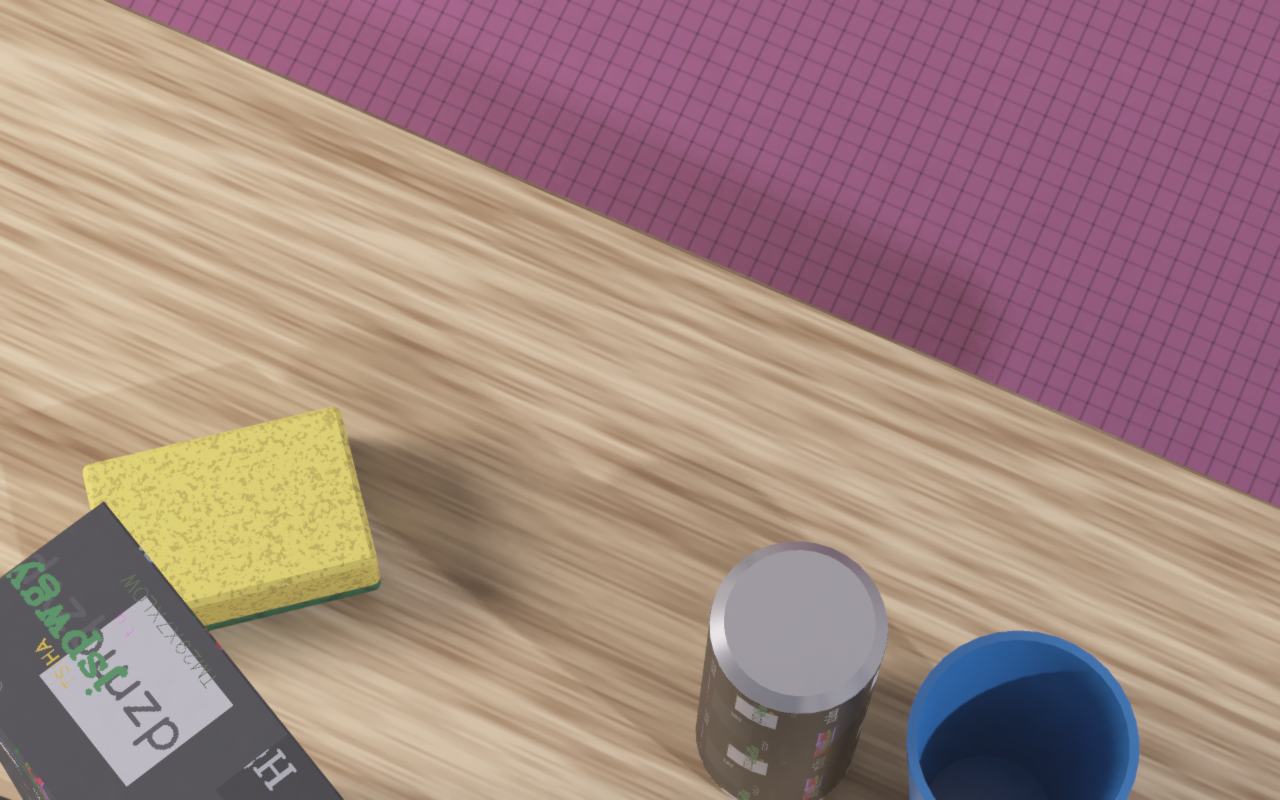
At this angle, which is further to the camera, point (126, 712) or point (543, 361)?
point (543, 361)

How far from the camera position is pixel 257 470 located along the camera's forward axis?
3.946ft

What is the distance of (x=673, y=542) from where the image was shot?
4.038 feet

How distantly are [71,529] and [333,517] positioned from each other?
266 mm

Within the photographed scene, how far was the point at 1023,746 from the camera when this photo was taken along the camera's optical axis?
1189mm

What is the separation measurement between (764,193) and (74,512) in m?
0.956

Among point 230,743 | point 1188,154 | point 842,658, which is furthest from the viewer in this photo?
point 1188,154

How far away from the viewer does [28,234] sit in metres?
1.264

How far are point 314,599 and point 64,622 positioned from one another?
0.291 meters

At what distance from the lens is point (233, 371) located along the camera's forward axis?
1248 millimetres

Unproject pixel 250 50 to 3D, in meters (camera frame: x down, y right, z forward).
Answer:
(-0.206, -0.230, 2.161)

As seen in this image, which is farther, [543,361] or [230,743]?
[543,361]

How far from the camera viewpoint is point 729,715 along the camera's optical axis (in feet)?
3.651

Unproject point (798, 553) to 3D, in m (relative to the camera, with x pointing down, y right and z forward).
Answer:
(0.046, 0.047, 1.090)

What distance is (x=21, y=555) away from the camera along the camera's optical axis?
1225 millimetres

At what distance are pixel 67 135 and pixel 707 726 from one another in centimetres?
31.9

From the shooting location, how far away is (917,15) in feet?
7.141
